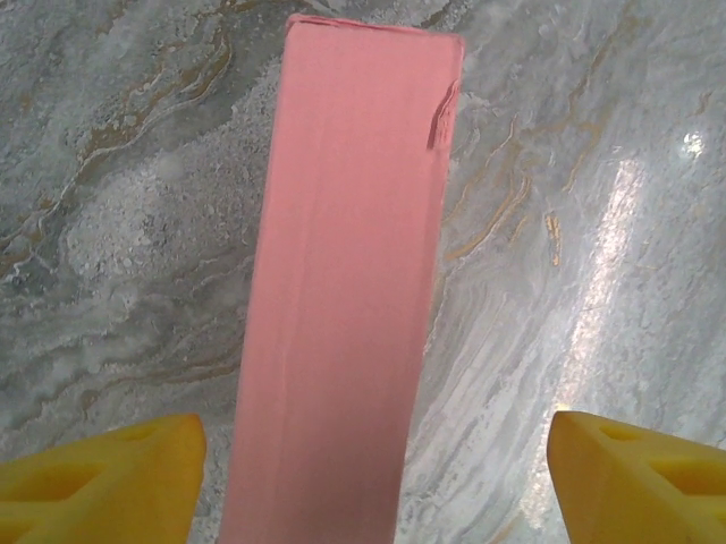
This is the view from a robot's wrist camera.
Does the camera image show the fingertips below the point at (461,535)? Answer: No.
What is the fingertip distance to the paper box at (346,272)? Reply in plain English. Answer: That's about 3.6 centimetres.
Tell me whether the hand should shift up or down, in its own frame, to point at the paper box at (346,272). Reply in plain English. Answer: Shift up.
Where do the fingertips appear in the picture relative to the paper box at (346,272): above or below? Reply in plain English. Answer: In the picture, the fingertips are below the paper box at (346,272).
